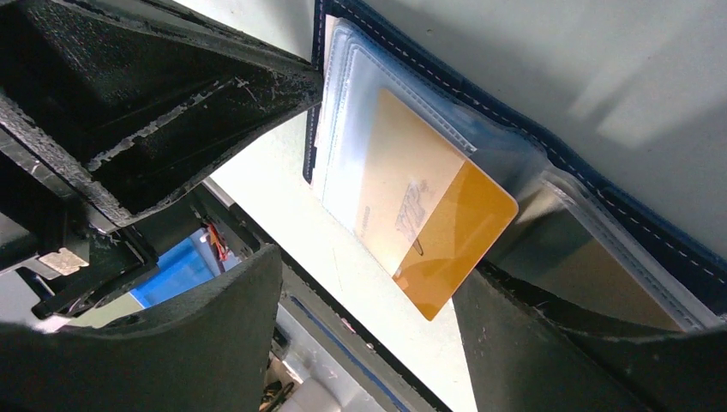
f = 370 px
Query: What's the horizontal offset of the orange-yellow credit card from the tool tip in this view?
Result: Right: 0.9 inches.
